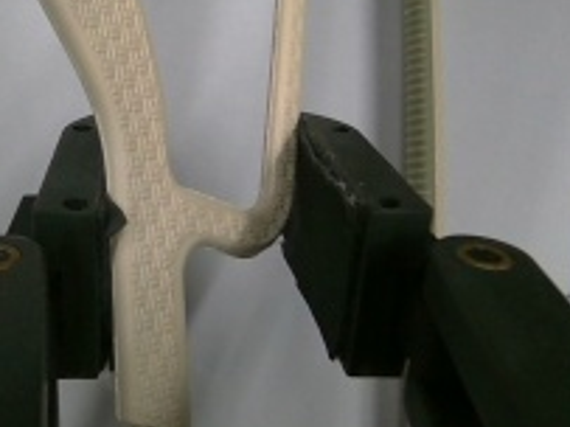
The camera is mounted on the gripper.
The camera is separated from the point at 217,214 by 89 millimeters.
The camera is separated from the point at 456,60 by 160 millimeters.
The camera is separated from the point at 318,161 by 91 millimeters.
